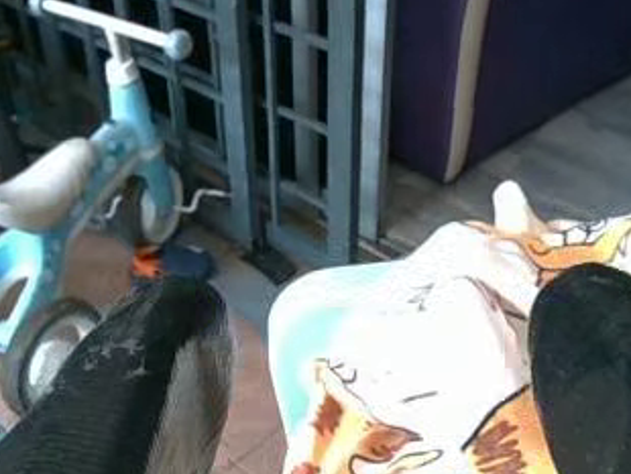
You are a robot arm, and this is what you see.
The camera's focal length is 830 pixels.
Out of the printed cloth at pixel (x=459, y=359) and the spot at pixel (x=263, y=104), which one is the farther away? spot at pixel (x=263, y=104)
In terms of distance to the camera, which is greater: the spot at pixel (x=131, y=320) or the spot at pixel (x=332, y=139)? spot at pixel (x=332, y=139)
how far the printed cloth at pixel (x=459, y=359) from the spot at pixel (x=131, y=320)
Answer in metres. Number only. 0.16
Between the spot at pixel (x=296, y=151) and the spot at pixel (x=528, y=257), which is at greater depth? spot at pixel (x=296, y=151)
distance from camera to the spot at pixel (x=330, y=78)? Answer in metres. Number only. 1.20
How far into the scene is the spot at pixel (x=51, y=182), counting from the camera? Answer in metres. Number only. 1.21
